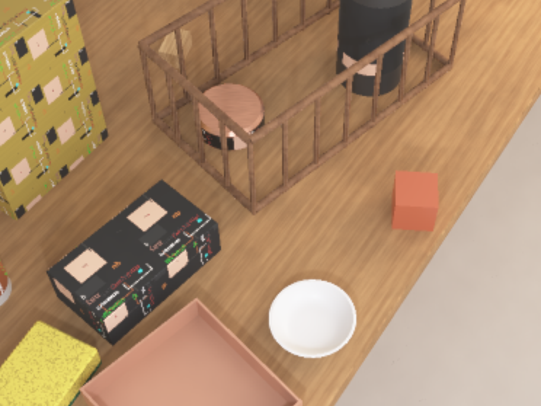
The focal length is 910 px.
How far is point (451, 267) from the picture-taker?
6.070 ft

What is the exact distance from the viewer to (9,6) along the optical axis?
0.948 meters

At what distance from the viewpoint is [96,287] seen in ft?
3.159

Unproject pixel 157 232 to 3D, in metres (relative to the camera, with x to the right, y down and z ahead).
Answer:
(-0.119, 0.031, 0.999)

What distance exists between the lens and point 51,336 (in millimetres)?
961

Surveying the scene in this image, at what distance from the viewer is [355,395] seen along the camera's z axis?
169.9 cm

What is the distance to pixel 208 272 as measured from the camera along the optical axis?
1036mm

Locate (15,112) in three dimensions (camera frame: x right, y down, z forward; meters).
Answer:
(-0.260, -0.093, 0.981)

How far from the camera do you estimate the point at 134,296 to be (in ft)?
3.145

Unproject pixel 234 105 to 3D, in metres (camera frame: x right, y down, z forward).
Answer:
(-0.042, -0.119, 1.128)

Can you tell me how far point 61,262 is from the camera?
981mm

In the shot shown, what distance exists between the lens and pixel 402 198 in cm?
102.8
